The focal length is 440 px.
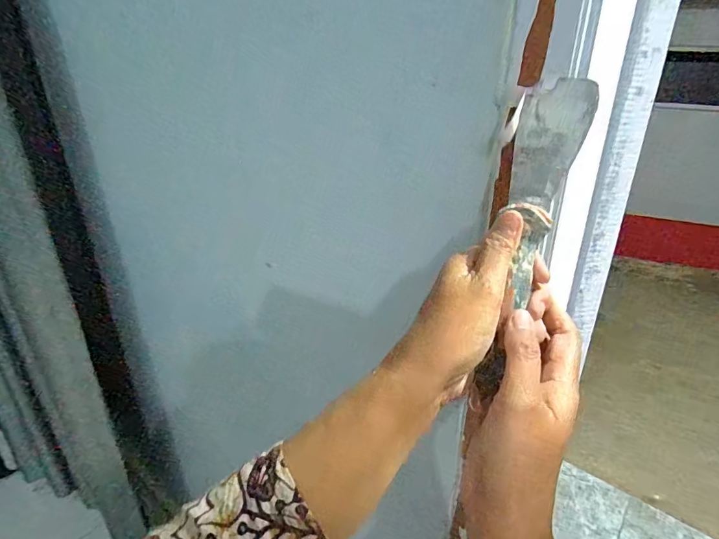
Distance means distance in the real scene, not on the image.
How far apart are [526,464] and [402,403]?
0.07 m

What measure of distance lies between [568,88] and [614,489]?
1.50 m

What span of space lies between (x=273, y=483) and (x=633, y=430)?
202.1 centimetres

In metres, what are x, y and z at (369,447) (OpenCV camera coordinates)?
(0.006, 0.098, 0.239)

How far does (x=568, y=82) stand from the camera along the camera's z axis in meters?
0.26

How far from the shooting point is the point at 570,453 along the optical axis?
1.75 metres

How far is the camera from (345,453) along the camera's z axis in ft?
0.78

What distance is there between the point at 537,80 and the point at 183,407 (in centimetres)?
114.9

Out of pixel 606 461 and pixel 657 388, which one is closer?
pixel 606 461

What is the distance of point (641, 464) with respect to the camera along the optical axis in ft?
5.32

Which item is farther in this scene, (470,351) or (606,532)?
(606,532)

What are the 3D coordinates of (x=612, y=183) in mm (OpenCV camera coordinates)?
(229, -78, 378)

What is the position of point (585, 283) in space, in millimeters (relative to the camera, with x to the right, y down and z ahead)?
(227, 14, 422)

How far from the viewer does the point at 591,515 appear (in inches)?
49.47

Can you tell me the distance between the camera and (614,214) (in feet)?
1.28

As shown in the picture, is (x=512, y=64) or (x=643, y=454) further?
(x=643, y=454)

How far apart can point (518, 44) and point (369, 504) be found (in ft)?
0.97

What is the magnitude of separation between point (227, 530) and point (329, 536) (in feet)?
0.17

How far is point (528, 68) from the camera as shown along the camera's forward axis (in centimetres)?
27.3

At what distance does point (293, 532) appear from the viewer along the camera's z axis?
23.1cm

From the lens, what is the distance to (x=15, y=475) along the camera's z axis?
4.598ft

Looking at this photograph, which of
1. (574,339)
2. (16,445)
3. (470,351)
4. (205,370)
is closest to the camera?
(470,351)

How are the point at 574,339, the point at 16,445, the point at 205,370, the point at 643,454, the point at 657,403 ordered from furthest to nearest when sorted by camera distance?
the point at 657,403 → the point at 643,454 → the point at 16,445 → the point at 205,370 → the point at 574,339
